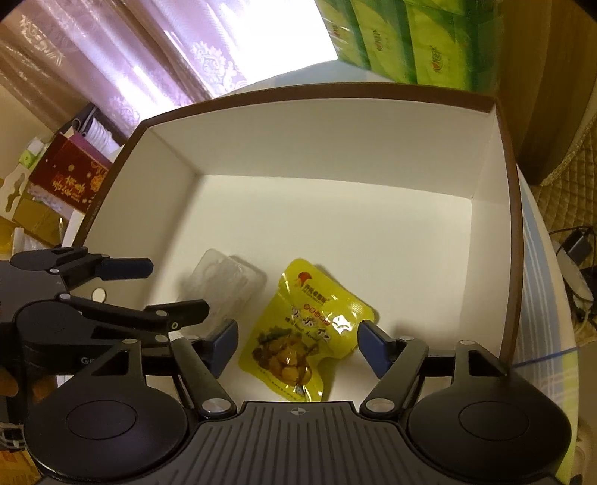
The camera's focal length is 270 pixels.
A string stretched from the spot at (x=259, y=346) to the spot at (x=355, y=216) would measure 139 millimeters.
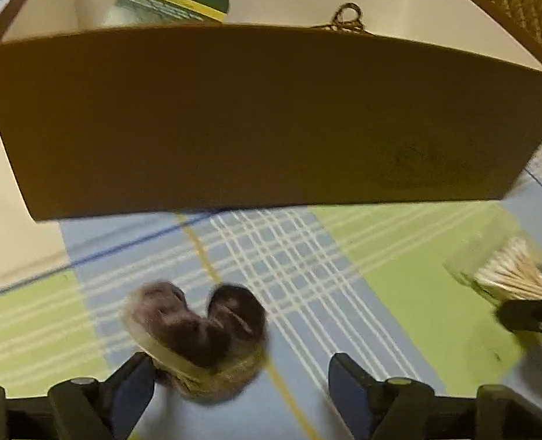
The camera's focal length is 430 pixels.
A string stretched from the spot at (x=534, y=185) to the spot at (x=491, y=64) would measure 175 millimeters.
